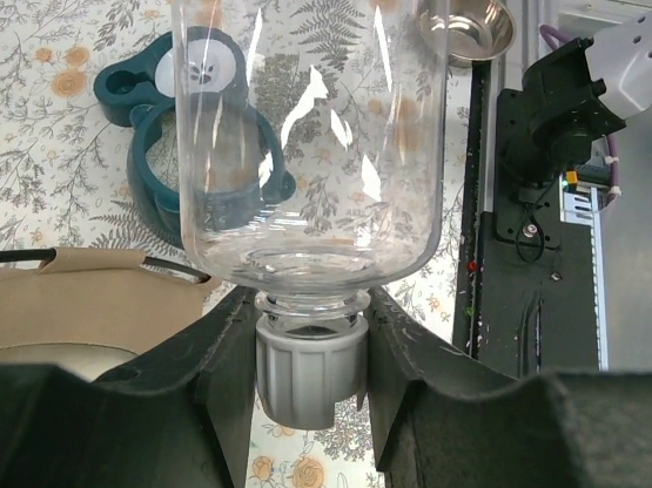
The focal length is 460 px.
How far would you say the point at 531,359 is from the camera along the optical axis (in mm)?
445

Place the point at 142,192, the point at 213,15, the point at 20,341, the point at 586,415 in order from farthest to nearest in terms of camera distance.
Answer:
the point at 142,192
the point at 20,341
the point at 213,15
the point at 586,415

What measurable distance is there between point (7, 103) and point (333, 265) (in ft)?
1.836

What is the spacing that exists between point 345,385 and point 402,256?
0.036 meters

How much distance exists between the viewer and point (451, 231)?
19.25 inches

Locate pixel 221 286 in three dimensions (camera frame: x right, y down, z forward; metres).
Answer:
(-0.103, 0.042, 0.449)

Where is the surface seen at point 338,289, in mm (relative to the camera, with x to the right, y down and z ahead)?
(3, 11, 113)

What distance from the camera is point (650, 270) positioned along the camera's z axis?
0.492 metres

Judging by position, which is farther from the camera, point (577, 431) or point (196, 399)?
point (196, 399)

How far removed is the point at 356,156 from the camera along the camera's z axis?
0.107 meters

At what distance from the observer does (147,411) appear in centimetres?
4.8

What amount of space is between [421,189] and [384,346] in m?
0.041

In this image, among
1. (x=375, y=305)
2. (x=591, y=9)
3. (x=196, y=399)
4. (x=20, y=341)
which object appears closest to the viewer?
(x=196, y=399)

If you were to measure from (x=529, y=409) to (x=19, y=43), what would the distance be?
679mm

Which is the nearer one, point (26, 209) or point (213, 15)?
point (213, 15)

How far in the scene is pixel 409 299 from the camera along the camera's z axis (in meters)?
0.459

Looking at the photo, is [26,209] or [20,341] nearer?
[20,341]

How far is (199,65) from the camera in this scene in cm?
10.0

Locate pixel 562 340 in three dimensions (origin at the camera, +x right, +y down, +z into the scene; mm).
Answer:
(231, 95, 452)

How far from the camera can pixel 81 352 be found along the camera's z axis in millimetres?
319

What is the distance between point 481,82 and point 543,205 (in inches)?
7.04

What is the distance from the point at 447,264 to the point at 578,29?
404 millimetres

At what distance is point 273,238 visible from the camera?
0.108 m
